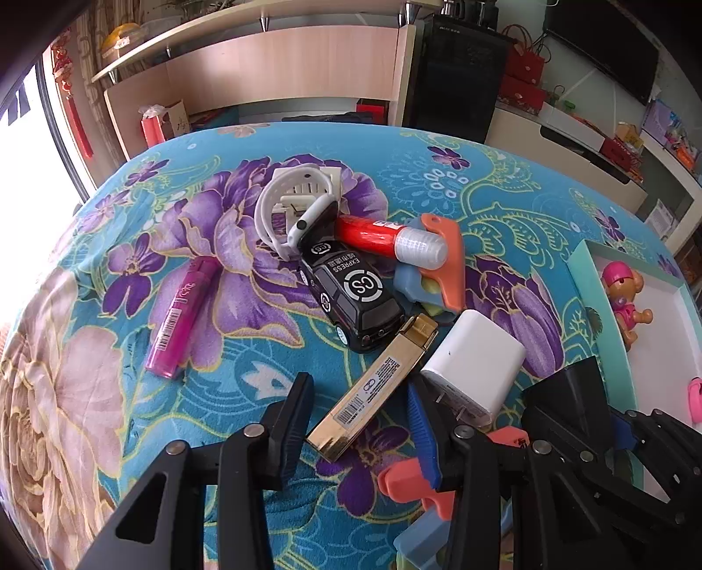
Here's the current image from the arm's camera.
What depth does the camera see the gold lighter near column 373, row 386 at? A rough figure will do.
The depth is 11cm.

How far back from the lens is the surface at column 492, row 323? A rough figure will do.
The depth is 12cm.

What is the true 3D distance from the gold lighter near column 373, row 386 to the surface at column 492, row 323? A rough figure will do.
Close to 7cm.

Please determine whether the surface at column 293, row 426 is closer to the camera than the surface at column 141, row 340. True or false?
true

